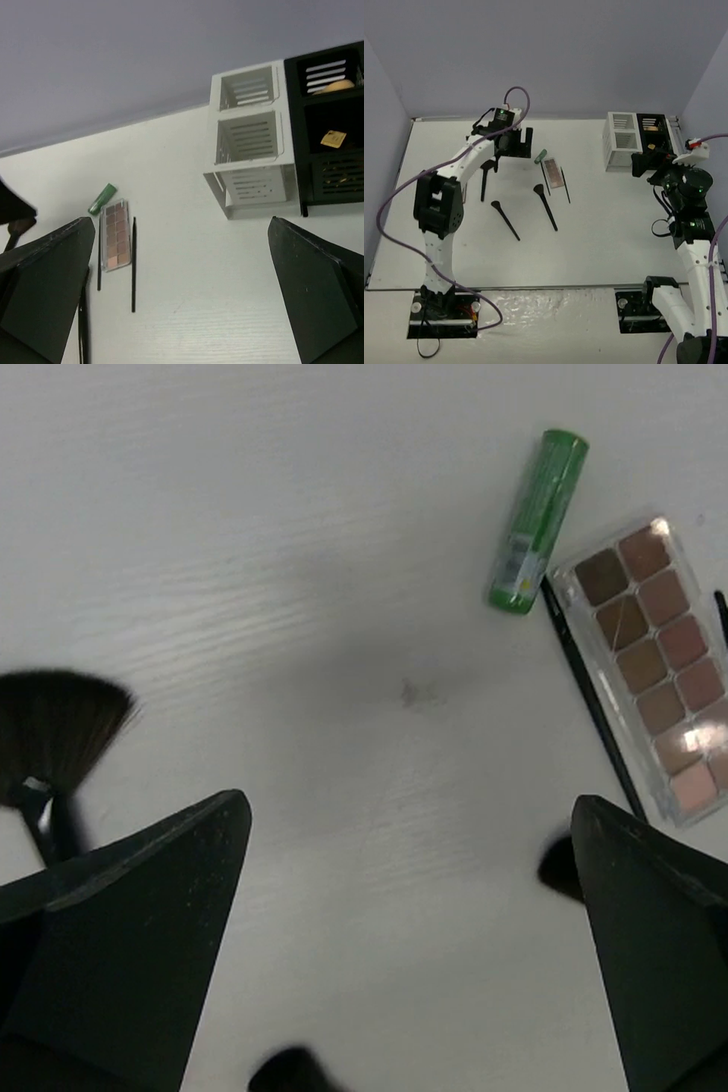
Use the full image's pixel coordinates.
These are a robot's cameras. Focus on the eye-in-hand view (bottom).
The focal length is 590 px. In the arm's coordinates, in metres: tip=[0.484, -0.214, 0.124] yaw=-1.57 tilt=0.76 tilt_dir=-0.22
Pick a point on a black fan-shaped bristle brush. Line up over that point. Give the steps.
Black fan-shaped bristle brush: pixel (36, 729)
Spot straight below the gripper: (368, 745)
Offset right in the picture ≈ -0.125 m
Offset up in the picture ≈ 0.009 m
Picture right, in the arm's axes = (cos(yaw), sin(yaw)) = (cos(-1.57), sin(-1.57)) = (0.001, -1.000)
Picture up, in the arm's axes = (-sin(yaw), cos(yaw)) = (1.000, 0.001)
Move = offset right · picture right + offset up · picture up = -0.125 · (0.001, -1.000) + 0.009 · (1.000, 0.001) = (0.009, 0.125) m
Goal = tip + move = (0.484, -0.214) + (0.009, 0.125) = (0.493, -0.089) m
Distance to move = √(0.009² + 0.125²) = 0.125 m
Lined up before the move (within 0.02 m)? 0.125 ≥ 0.02, so no
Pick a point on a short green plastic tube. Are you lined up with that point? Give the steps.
Short green plastic tube: pixel (539, 518)
Spot straight below the gripper: (368, 745)
Offset right in the picture ≈ 0.063 m
Offset up in the picture ≈ 0.088 m
Picture right, in the arm's axes = (cos(yaw), sin(yaw)) = (cos(-1.57), sin(-1.57)) = (0.001, -1.000)
Picture up, in the arm's axes = (-sin(yaw), cos(yaw)) = (1.000, 0.001)
Move = offset right · picture right + offset up · picture up = 0.063 · (0.001, -1.000) + 0.088 · (1.000, 0.001) = (0.088, -0.063) m
Goal = tip + move = (0.484, -0.214) + (0.088, -0.063) = (0.572, -0.277) m
Distance to move = √(0.088² + (-0.063)²) = 0.108 m
Lined up (within 0.02 m)? 0.108 ≥ 0.02, so no
